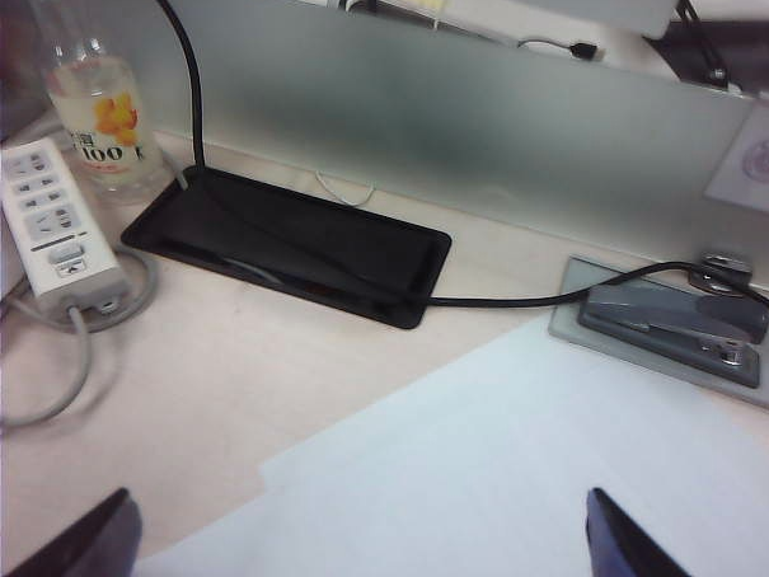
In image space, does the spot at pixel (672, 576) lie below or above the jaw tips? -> below
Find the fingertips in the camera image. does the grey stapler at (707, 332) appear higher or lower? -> higher
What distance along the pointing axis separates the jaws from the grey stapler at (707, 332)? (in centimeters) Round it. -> 27
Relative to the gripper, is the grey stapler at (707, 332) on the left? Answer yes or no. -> no
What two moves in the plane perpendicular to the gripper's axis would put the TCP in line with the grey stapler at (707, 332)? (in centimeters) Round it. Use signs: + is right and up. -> 21, -17
